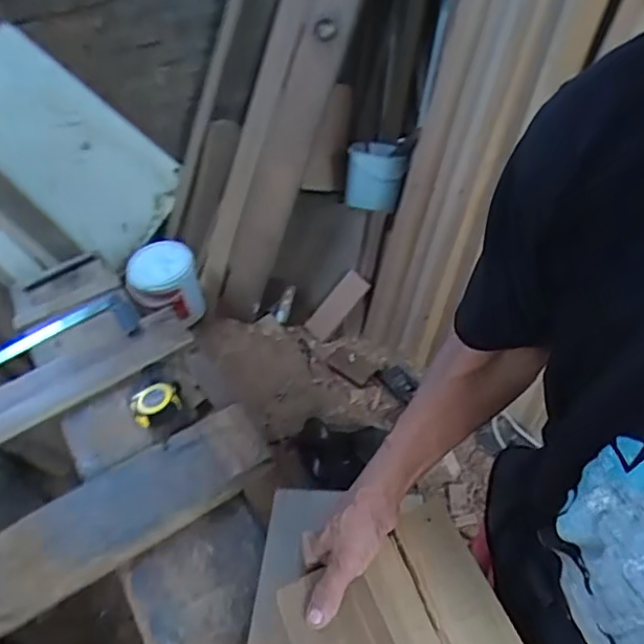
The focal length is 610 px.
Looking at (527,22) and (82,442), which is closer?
(82,442)

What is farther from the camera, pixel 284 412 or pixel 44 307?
pixel 284 412

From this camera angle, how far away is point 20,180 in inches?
67.03

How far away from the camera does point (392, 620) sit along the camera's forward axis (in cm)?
56.0

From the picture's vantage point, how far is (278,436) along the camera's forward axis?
1.679m

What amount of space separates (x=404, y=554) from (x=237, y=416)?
38.1cm

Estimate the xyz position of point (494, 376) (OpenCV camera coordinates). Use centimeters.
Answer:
(15.4, 4.8, 53.9)

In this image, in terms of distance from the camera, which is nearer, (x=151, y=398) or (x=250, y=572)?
(x=250, y=572)

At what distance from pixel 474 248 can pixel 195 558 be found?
1.102 m

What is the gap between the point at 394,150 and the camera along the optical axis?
6.366ft

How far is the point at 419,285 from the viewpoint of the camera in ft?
5.792

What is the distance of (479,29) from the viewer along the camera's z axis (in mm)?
1455

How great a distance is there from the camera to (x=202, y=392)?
97.5cm

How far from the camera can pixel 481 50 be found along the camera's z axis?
4.780ft

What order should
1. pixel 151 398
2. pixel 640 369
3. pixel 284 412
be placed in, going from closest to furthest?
pixel 640 369, pixel 151 398, pixel 284 412

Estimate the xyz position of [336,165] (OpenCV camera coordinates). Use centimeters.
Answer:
(4.8, -50.9, 196.8)

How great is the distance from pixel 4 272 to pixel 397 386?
3.399 ft

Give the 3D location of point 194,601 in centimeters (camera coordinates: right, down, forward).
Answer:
(-15.5, 34.0, 75.1)

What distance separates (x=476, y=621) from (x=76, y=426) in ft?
2.154

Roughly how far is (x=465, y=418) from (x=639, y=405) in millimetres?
286

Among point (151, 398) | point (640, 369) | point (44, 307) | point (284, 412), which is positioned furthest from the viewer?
point (284, 412)

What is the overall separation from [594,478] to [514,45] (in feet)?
4.315

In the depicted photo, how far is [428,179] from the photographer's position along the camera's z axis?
5.259ft
